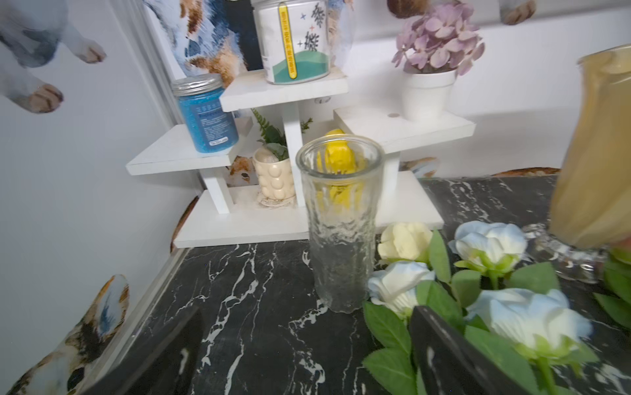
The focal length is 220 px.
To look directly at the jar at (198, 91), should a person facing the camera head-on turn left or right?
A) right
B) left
A
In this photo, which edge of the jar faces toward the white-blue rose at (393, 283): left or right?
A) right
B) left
A
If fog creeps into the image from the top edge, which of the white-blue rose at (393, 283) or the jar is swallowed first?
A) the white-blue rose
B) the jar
B
